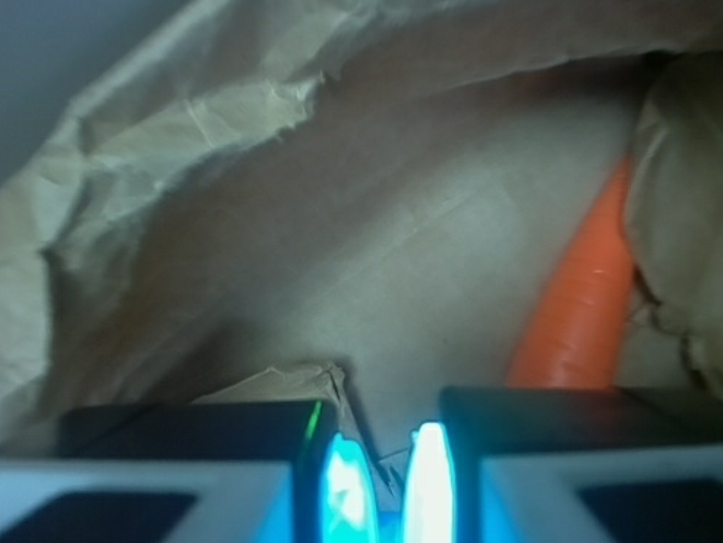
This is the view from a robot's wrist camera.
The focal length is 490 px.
Of the spot at pixel [218, 148] and the spot at pixel [147, 319], the camera is closer to the spot at pixel [218, 148].
Between the spot at pixel [215, 60] and the spot at pixel [302, 287], the one that lies farther from the camera is the spot at pixel [302, 287].
The depth of the spot at pixel [562, 229] is 158 mm.
The real-world distance between the spot at pixel [593, 176] and the spot at pixel [215, 60] is approximately 127 mm.
The distance from the camera to the spot at pixel [562, 117] is 153 mm.
